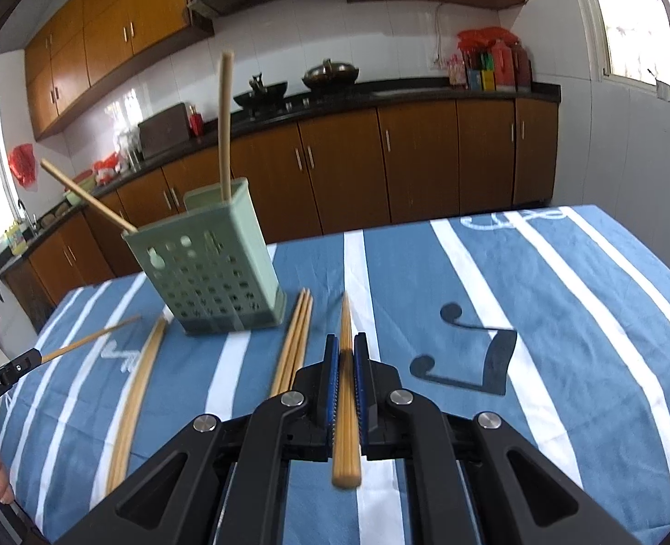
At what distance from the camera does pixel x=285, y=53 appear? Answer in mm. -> 1390 millimetres or so.
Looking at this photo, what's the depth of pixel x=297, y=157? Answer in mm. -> I'd estimate 1287 millimetres.
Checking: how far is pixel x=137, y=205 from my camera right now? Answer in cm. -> 132.5 centimetres or so.
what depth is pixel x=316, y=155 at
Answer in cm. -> 128.9 centimetres.
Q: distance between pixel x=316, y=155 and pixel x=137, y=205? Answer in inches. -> I'd say 42.3 inches.
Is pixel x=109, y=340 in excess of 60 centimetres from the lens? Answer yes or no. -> no
